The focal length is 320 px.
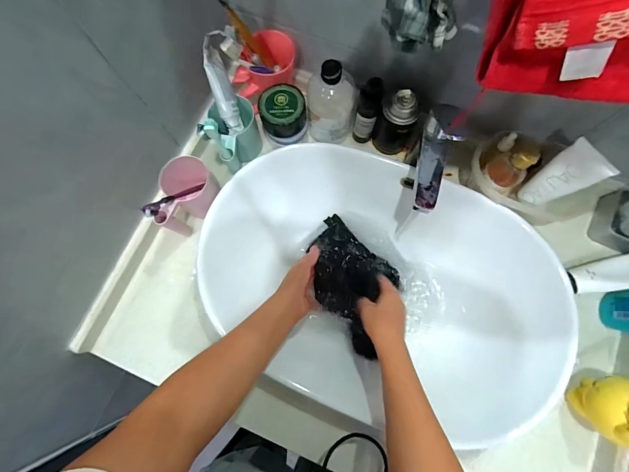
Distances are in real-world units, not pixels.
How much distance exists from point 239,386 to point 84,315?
30.4 centimetres

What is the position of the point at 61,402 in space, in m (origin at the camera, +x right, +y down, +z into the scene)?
(-0.405, 0.267, 0.517)

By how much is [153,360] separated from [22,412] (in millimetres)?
171

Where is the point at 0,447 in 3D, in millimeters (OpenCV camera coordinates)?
(-428, 288, 440)

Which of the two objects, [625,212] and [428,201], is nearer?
[428,201]

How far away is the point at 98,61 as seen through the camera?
0.368 m

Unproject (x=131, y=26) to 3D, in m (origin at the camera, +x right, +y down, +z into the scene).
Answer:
(-0.223, -0.256, 0.394)

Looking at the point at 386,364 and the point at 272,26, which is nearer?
the point at 386,364

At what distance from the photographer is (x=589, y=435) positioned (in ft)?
1.610

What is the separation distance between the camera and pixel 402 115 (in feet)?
1.657

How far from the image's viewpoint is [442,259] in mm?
592

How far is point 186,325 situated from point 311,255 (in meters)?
0.242

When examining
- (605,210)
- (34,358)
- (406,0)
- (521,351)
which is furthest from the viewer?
(605,210)

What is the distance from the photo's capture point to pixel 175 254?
562 millimetres

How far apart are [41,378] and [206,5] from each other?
59.5 centimetres

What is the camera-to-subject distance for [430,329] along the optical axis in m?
0.583

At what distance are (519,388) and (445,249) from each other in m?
0.238

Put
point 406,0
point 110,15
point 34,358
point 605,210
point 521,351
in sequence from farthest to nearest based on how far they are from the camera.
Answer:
point 605,210 > point 521,351 > point 34,358 > point 110,15 > point 406,0

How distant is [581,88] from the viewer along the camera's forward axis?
27.9cm

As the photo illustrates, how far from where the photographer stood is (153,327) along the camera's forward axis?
53.6 cm

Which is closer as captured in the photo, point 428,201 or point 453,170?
point 428,201

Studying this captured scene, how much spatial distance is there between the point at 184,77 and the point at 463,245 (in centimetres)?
53.9

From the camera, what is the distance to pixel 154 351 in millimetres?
528
